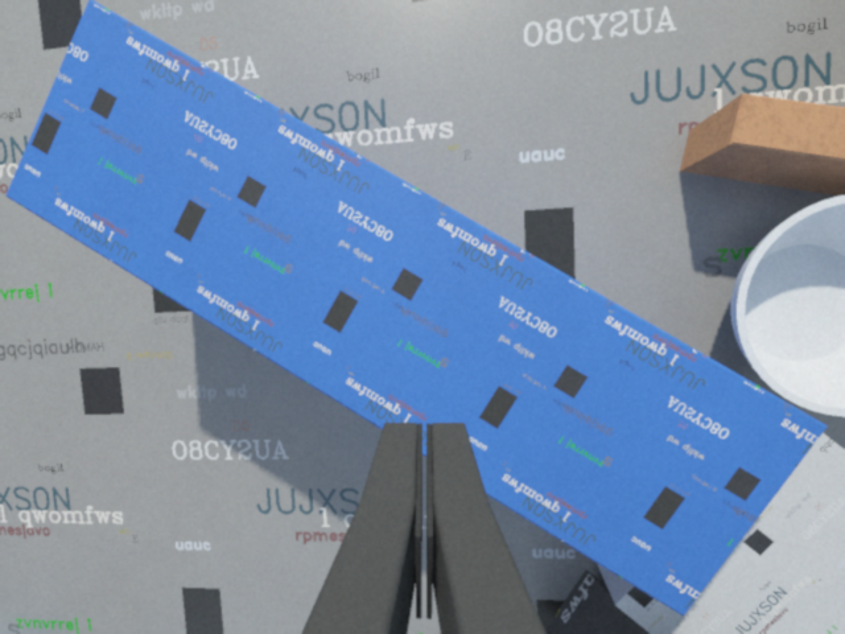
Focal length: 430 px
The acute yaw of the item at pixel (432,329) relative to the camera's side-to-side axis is 30 deg.
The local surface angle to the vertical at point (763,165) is 0 deg.
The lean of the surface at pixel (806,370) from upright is 31 deg.
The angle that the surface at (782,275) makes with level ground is 0 deg.
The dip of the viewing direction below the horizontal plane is 82 deg.
